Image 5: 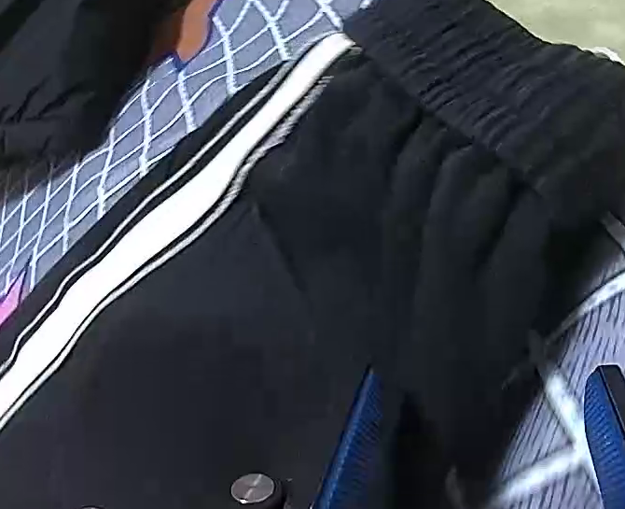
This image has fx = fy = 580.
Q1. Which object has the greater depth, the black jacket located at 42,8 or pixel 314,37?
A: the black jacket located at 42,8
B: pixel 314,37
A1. A

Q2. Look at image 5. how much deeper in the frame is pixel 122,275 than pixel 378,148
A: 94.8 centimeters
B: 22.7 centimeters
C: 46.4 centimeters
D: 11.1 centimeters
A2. D

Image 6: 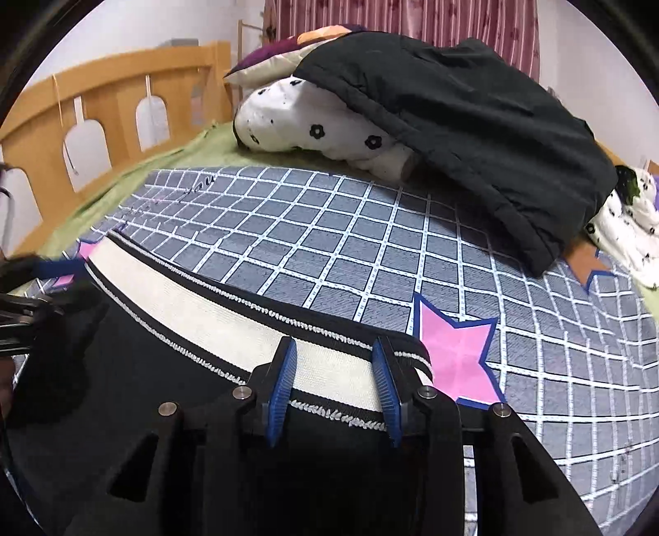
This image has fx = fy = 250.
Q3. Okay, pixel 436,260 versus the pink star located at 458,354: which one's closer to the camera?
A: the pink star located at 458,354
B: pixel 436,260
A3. A

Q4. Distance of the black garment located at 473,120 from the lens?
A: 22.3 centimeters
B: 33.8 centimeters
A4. A

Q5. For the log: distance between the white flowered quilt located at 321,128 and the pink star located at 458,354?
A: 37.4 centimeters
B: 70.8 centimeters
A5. A

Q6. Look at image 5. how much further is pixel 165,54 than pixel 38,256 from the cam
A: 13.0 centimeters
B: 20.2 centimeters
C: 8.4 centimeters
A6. C

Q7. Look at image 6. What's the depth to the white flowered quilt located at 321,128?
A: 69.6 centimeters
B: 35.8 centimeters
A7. B

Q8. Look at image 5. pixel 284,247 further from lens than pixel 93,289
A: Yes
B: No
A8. B

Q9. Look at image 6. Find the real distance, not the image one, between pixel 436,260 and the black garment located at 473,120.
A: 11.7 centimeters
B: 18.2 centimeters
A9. B

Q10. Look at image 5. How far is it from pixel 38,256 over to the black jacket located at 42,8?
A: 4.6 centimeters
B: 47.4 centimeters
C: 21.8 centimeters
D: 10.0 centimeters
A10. C

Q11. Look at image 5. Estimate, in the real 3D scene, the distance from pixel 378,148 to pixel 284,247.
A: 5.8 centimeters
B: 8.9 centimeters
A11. A

